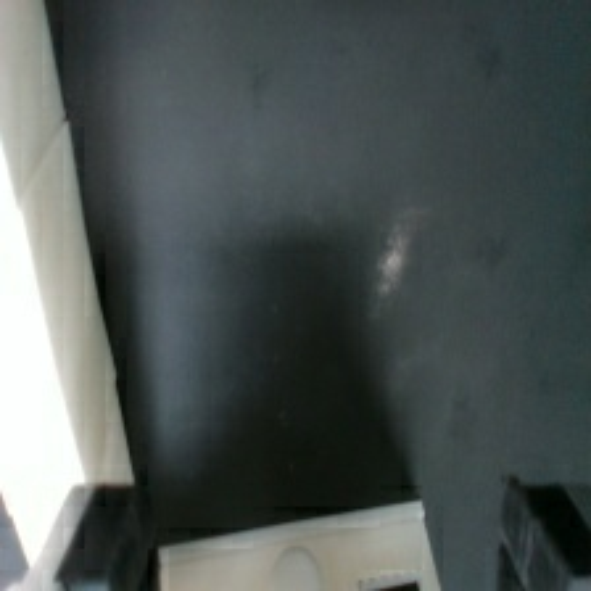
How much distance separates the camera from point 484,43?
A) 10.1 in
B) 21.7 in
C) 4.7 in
C)
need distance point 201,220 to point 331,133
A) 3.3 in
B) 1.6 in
B)
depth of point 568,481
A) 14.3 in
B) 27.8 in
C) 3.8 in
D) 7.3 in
D)
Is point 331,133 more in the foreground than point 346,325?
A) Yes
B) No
A)
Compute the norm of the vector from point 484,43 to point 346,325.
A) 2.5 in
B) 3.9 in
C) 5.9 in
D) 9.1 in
A)
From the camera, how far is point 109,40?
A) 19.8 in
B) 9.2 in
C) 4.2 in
C)
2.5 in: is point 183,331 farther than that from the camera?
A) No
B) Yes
B)
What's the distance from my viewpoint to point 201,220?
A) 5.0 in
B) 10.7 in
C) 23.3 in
A)
